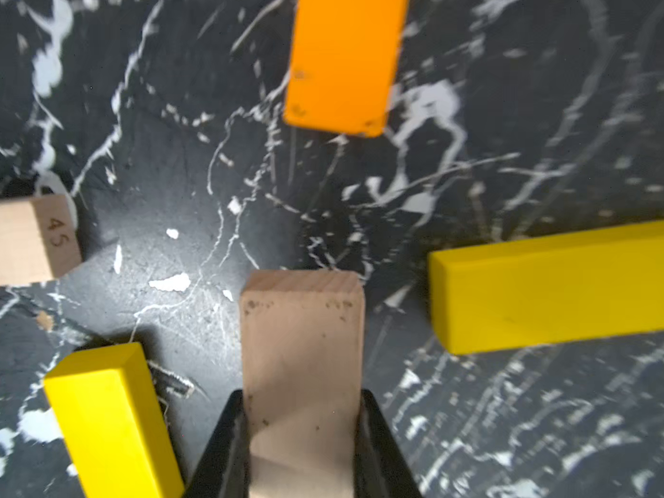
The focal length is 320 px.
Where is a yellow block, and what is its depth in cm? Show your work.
Location: (652, 276)
Edges: (588, 231), (602, 336)
Span in the image = sqrt((602 - 588)^2 + (336 - 231)^2) = 106 px
True span: about 3.2 cm
Depth = focal length * true span / span in the image = 320 * 3.2 / 106 = 9.7 cm
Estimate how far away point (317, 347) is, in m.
0.075
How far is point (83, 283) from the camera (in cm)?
11.8
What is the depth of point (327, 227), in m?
0.111
